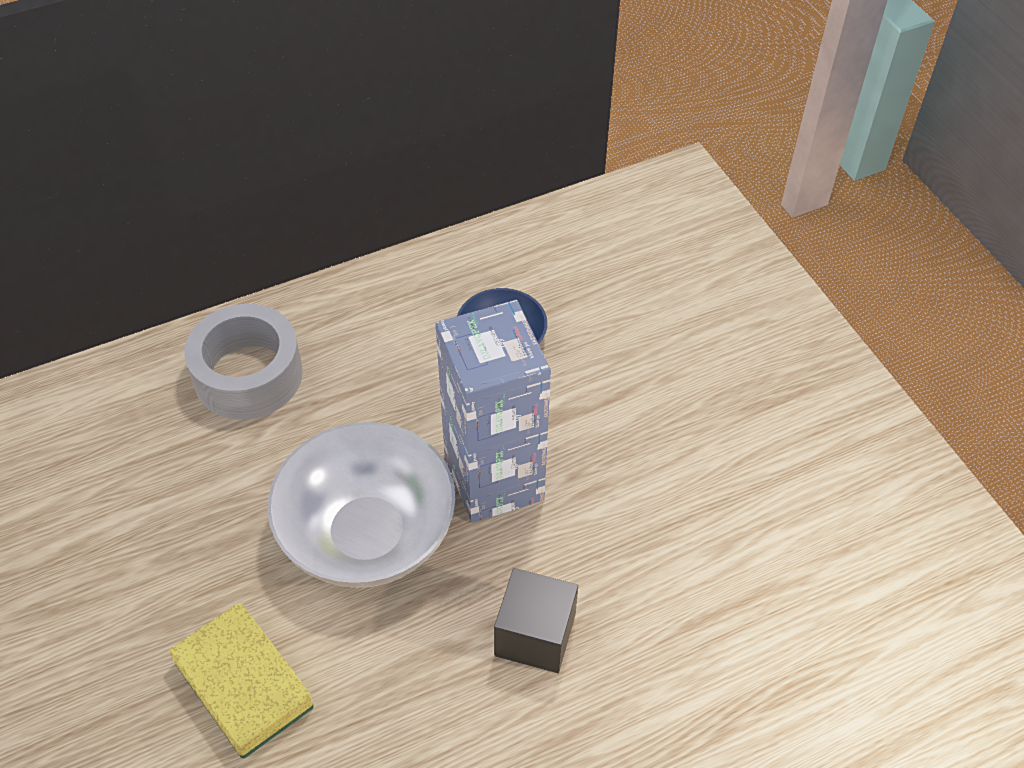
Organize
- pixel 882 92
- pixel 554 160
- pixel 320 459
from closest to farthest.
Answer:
pixel 320 459 < pixel 554 160 < pixel 882 92

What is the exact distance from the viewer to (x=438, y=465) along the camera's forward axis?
1146 millimetres

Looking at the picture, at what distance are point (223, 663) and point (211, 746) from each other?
0.222ft

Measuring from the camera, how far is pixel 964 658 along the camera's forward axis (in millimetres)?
1084

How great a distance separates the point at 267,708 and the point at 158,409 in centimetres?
35.6

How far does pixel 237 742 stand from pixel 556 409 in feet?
1.45

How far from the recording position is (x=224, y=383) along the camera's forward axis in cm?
119.8

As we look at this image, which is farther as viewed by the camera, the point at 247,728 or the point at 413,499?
the point at 413,499

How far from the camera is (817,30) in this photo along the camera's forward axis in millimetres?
3104

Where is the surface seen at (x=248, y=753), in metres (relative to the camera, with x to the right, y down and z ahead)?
(-0.217, 0.304, 1.025)

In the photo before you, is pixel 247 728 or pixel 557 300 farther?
pixel 557 300

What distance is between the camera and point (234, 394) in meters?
1.20

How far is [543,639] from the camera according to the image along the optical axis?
103.0cm

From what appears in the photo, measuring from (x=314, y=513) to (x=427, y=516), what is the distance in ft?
0.35

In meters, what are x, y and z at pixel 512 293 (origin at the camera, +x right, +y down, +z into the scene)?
(0.001, -0.094, 1.301)

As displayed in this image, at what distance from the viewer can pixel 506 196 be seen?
1.74 m

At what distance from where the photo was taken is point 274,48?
1.38m
